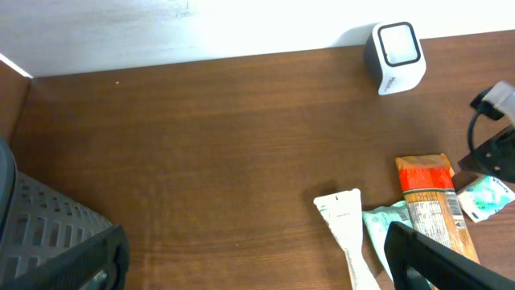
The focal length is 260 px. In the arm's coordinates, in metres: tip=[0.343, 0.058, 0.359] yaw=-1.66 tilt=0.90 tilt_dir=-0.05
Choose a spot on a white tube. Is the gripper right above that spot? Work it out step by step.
White tube: pixel (339, 205)
Going straight down, the gripper lands at: (268, 262)
Gap right in the image ≈ 0.119 m
Gap up in the image ≈ 0.086 m
Image right, in the arm's axes = (cos(yaw), sin(yaw)) = (cos(-1.66), sin(-1.66)) = (-0.089, -0.996)
Image up, in the arm's axes = (-sin(yaw), cos(yaw)) = (0.996, -0.089)
Move = gap right · image right + gap up · image up = 0.119 · (-0.089, -0.996) + 0.086 · (0.996, -0.089) = (0.075, -0.126) m
Goal = tip + move = (0.343, 0.058) + (0.075, -0.126) = (0.418, -0.068) m
Distance to move = √(0.075² + (-0.126)²) = 0.147 m
Lined up (within 0.02 m)? 0.147 ≥ 0.02, so no
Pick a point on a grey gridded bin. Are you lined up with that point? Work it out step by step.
Grey gridded bin: pixel (47, 222)
Going straight down, the gripper lands at: (268, 262)
Gap right in the image ≈ -0.232 m
Gap up in the image ≈ 0.030 m
Image right, in the arm's axes = (cos(yaw), sin(yaw)) = (cos(-1.66), sin(-1.66)) = (-0.089, -0.996)
Image up, in the arm's axes = (-sin(yaw), cos(yaw)) = (0.996, -0.089)
Move = gap right · image right + gap up · image up = -0.232 · (-0.089, -0.996) + 0.030 · (0.996, -0.089) = (0.051, 0.228) m
Goal = tip + move = (0.343, 0.058) + (0.051, 0.228) = (0.394, 0.286) m
Distance to move = √(0.051² + 0.228²) = 0.234 m
Lined up (within 0.02 m)? 0.234 ≥ 0.02, so no
